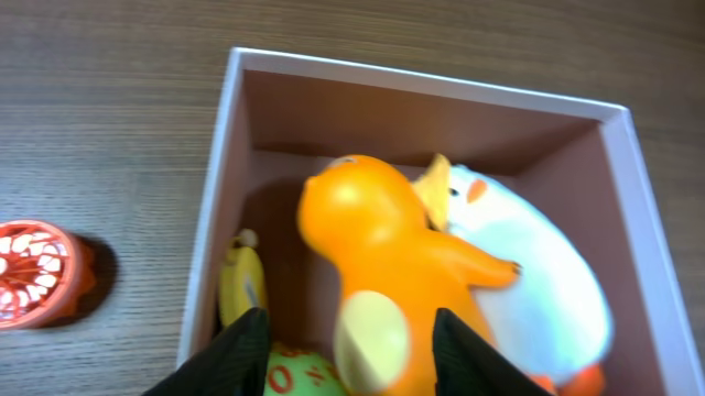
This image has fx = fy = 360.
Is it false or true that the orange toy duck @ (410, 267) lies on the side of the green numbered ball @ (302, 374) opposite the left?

true

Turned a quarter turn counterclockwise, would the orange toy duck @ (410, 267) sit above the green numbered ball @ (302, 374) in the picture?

yes

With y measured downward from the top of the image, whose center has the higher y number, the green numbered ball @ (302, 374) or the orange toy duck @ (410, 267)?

the green numbered ball

